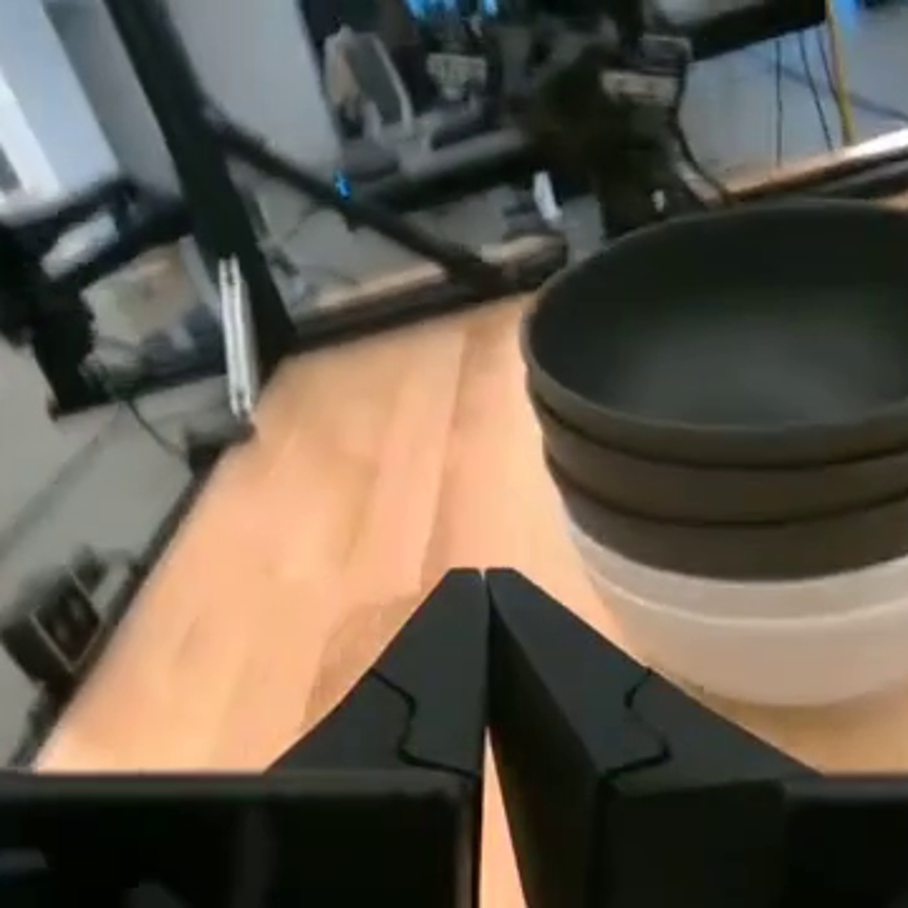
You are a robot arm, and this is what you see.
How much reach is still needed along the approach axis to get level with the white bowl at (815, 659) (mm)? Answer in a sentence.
Ignoring sideways offset, the white bowl at (815, 659) is ahead of the fingertips along the approach axis by 114 mm.
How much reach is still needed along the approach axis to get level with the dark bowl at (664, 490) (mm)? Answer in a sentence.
Ignoring sideways offset, the dark bowl at (664, 490) is ahead of the fingertips along the approach axis by 122 mm.
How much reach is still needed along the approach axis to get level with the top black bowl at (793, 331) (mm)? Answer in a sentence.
Ignoring sideways offset, the top black bowl at (793, 331) is ahead of the fingertips along the approach axis by 211 mm.
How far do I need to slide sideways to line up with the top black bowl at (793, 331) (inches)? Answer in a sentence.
I need to move sideways to line up with the top black bowl at (793, 331), and the move is 5.2 in to the right.
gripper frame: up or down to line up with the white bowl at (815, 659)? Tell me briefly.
Shift down.
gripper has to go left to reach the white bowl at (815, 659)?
no
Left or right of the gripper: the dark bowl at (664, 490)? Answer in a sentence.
Relative to the end effector, the dark bowl at (664, 490) falls on the right.
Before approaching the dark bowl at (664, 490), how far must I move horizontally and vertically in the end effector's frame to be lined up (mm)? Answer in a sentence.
The gripper should go 60 mm to the right and 35 mm down.
